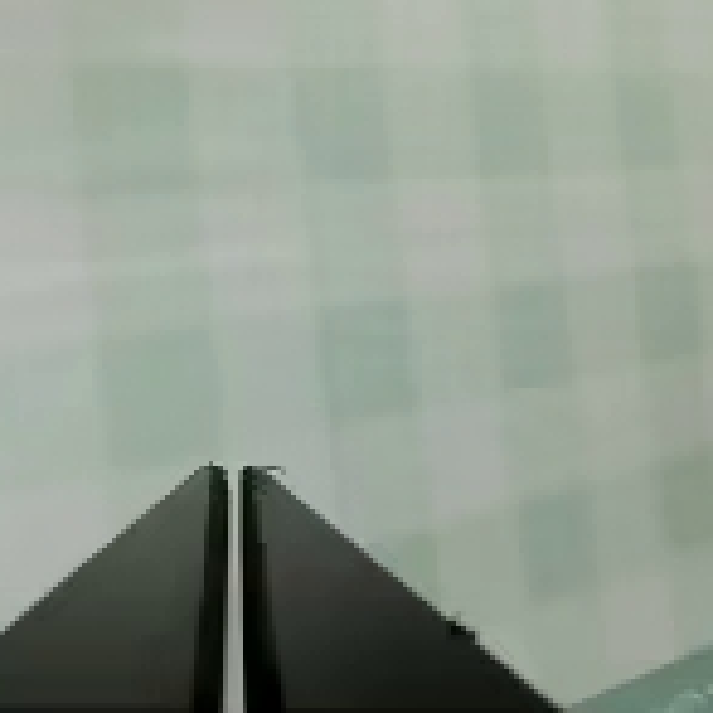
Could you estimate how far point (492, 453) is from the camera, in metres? 0.417 m
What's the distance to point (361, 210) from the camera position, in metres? 0.384 m
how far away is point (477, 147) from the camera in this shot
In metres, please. 0.419 m
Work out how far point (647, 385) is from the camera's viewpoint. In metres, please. 0.473 m
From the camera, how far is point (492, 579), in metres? 0.415 m
